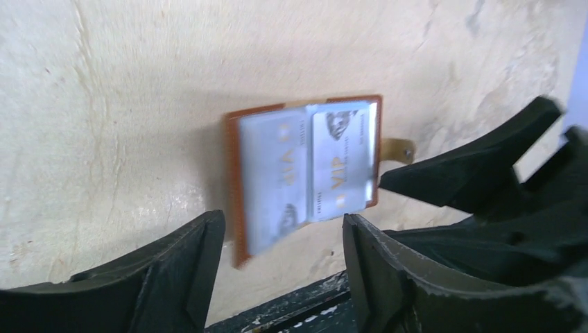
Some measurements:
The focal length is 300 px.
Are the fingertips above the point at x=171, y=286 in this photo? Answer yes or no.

yes

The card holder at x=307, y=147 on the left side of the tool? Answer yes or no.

no

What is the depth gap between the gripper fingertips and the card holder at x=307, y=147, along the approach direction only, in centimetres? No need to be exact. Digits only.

8

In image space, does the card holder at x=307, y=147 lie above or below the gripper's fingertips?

above

